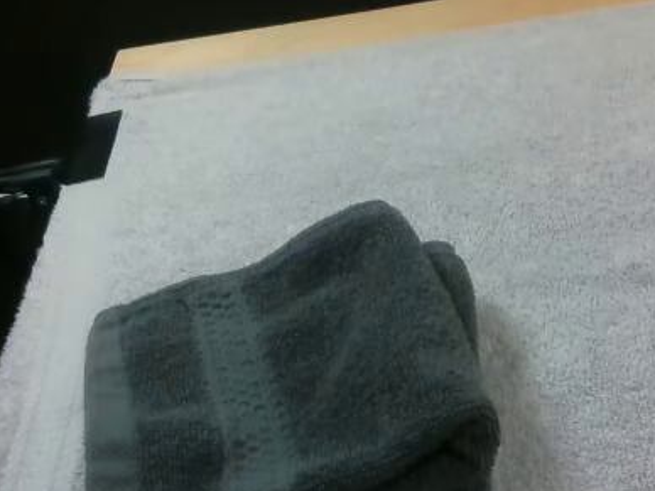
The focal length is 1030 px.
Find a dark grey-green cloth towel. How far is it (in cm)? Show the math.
Location: (286, 404)
Endpoints: (86, 453), (479, 367)
Size in the image = √((479 − 86)² + (453 − 367)²) = 402 px
Physical size ≈ 14.1 cm
Distance = focal length × physical size / size in the image = 1030 × 14.1 / 402 = 36.1 cm
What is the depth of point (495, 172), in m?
0.52
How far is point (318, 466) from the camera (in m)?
0.36
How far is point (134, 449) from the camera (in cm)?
36.6
